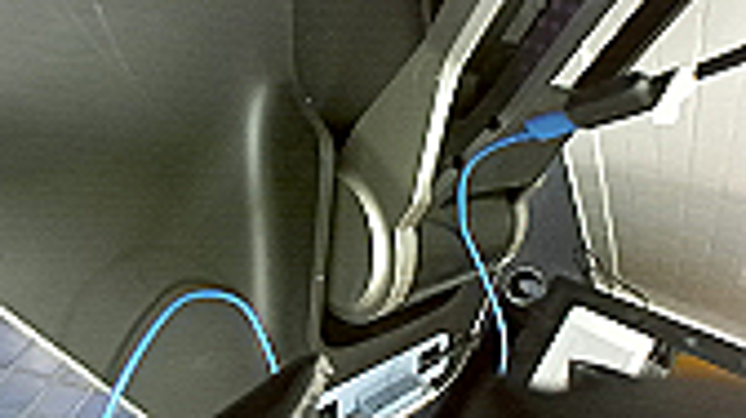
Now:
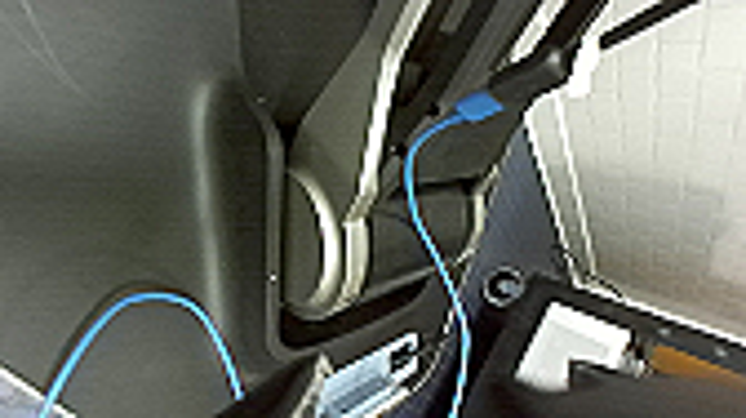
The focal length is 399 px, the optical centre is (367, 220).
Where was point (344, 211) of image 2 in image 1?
[397, 219]
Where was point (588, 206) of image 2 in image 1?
[616, 209]
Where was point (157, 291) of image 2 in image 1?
[209, 287]
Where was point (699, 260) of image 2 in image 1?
[731, 269]
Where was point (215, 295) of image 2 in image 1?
[261, 293]
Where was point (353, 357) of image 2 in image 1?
[383, 357]
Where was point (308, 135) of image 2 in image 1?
[361, 140]
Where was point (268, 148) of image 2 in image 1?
[321, 153]
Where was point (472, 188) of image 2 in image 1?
[517, 197]
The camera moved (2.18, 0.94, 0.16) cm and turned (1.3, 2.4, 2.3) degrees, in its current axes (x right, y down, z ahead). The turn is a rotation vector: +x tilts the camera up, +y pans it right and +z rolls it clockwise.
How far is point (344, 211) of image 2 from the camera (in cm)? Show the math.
Same point in image 1: (397, 219)
Lens distortion: small
Without the rotation = (397, 219) rotated by (-1.3, -2.4, -2.3) degrees = (380, 227)
Disparity in x = 380 - 344 = 36 px
Pixels from centre = 380 - 367 = 13 px
Depth = (focal length * move right - pixels from centre * move ahead) / disparity = (399 * 2.18 - 13 * 0.16) / 36 = (869.82 - 2.08) / 36 = 867.74 / 36 = 24.1 cm
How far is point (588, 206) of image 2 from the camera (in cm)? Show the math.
Same point in image 1: (616, 209)
Lens distortion: small
Without the rotation = (616, 209) rotated by (-1.3, -2.4, -2.3) degrees = (593, 209)
Disparity in x = 593 - 588 = 5 px, too small to triangulate
Depth: about 143.4 cm
